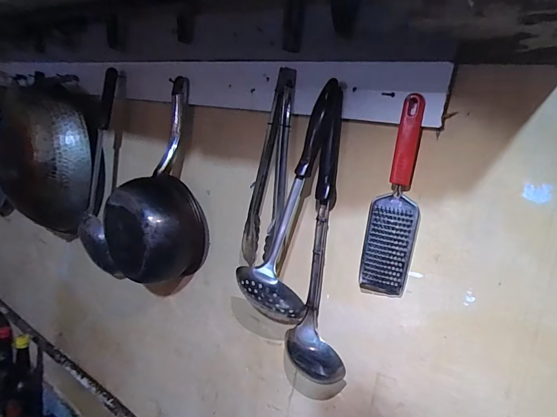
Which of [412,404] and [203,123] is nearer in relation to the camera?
[412,404]

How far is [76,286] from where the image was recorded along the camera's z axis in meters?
0.936

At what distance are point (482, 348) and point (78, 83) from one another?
35.96 inches

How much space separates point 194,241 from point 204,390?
28.2 cm

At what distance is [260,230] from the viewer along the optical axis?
1.842ft

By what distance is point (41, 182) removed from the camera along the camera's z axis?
772mm

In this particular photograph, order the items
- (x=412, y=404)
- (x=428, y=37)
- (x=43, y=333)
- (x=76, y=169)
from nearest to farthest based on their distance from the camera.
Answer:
(x=428, y=37) < (x=412, y=404) < (x=76, y=169) < (x=43, y=333)

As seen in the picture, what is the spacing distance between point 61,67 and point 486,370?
0.979 m

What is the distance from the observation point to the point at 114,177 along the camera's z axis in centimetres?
81.1

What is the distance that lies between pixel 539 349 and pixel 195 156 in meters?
0.548

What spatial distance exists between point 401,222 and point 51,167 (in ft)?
2.215

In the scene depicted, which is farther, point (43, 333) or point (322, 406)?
point (43, 333)

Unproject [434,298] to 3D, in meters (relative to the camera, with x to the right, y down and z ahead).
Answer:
(0.180, 0.104, 0.422)

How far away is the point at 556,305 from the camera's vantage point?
0.356 metres

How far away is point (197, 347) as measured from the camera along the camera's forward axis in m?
0.675

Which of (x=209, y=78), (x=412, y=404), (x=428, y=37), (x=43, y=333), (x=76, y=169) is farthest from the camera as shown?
(x=43, y=333)

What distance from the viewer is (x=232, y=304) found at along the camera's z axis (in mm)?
601

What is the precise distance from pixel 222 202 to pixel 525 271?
0.441m

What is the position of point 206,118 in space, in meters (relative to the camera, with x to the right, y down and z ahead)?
(-0.123, -0.154, 0.625)

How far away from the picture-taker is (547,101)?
0.353 metres

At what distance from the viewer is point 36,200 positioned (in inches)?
31.12

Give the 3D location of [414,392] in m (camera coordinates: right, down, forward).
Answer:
(0.164, 0.223, 0.443)
